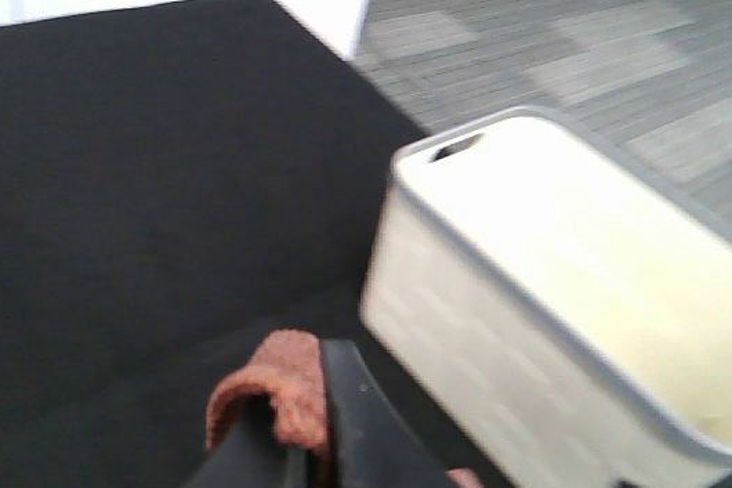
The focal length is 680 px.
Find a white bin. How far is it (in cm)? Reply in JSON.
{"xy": [519, 326], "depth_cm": 55.7}
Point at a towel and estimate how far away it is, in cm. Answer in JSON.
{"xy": [276, 389], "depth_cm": 9.6}
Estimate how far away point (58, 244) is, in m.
0.734
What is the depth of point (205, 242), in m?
0.777
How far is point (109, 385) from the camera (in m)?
0.629
